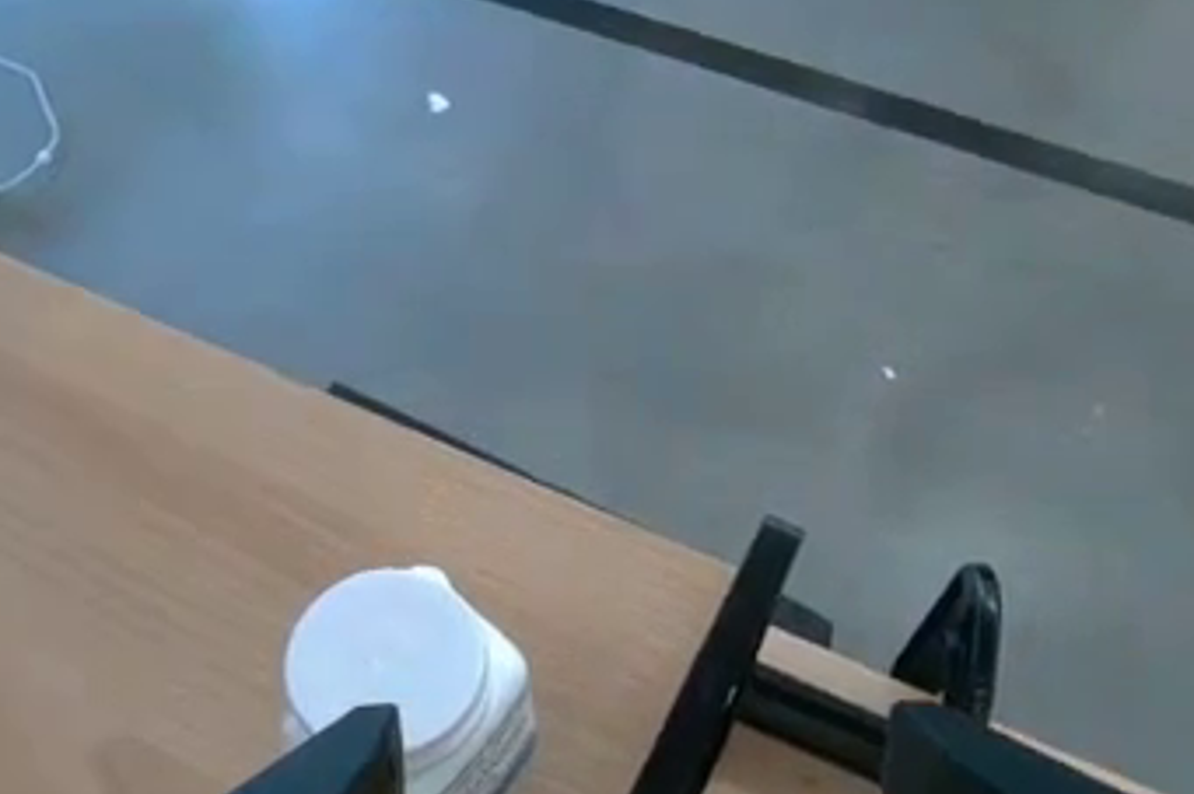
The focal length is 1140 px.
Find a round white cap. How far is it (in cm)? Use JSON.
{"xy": [386, 638], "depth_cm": 22.3}
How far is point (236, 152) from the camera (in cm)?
175.3
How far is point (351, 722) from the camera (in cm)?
10.2
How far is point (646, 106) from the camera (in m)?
1.784
